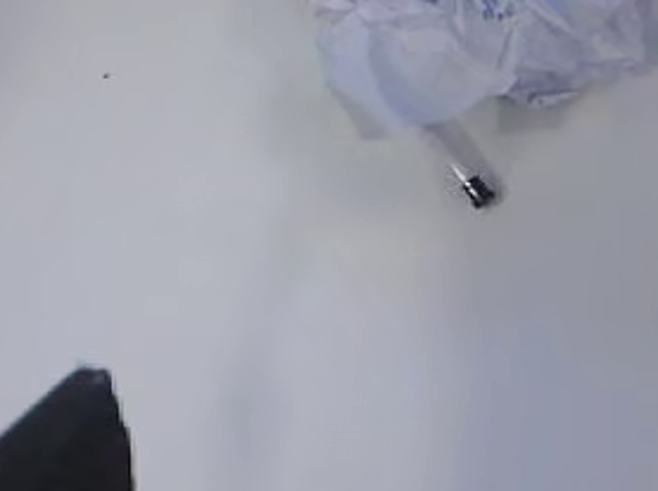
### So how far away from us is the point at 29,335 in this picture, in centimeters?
42.3

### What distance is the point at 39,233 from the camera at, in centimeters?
42.7

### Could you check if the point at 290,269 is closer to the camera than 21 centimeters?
no

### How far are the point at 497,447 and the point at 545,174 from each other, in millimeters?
89

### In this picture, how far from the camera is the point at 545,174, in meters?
0.379

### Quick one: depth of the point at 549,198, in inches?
14.9

